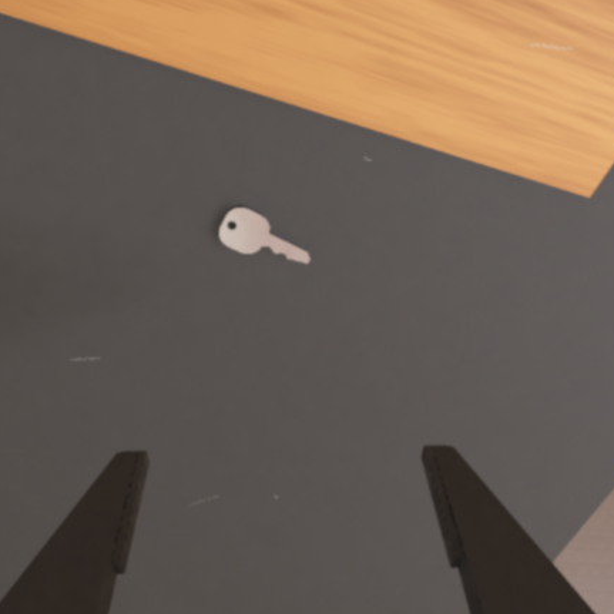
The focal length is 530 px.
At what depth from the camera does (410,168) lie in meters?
0.215

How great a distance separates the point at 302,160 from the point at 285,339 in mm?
90

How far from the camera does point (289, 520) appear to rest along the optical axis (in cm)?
35.2

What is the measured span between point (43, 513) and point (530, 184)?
0.343m

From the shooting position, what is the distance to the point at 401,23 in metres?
0.184

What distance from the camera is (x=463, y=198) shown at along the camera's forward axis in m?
0.224

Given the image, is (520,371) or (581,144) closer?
(581,144)

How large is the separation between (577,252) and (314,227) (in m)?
0.118

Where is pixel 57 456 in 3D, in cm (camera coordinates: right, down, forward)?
(-14.8, 8.9, 30.3)

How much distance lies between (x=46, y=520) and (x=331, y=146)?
306 mm

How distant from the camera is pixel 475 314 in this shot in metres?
0.259

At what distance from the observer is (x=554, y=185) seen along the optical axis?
0.221 metres

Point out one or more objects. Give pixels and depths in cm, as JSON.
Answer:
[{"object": "key", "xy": [255, 234], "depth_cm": 22.4}]

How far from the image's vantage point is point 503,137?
20.9cm

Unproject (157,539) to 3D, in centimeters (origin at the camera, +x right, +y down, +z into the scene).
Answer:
(-10.5, 16.3, 35.8)

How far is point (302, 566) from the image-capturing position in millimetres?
387
